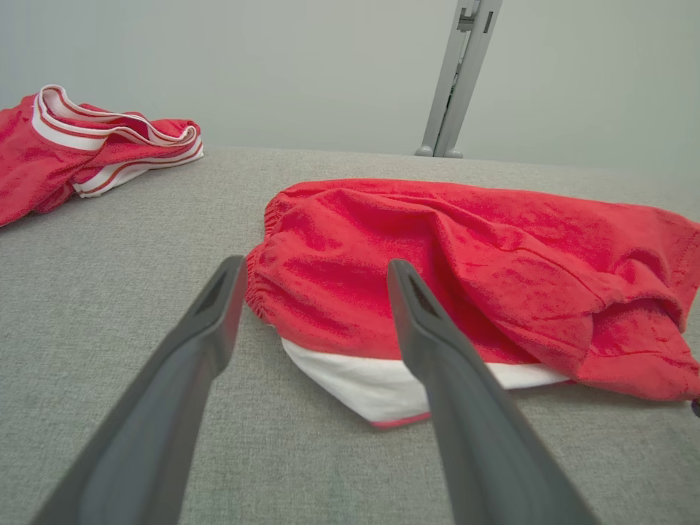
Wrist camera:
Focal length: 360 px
Q: what depth is pixel 545,275 at
Answer in a sentence.
A: Pixel 545,275 is at a depth of 19.5 cm.
Q: what's the real distance pixel 654,491 to the garment at 459,263
Answer in a sentence.
A: As the crow flies, pixel 654,491 to the garment at 459,263 is 14.4 cm.
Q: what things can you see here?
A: two red and white pieces of clothing on a grey surface, a metal post at the back, and the two gripper fingers.
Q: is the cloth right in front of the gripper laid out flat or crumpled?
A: crumpled and loosely bunched
Q: Under 9 cm from the camera, the garment at 459,263?
A: no
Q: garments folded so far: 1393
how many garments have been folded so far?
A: 1393 garments
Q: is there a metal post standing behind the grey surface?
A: yes, there's a metal post at the back.
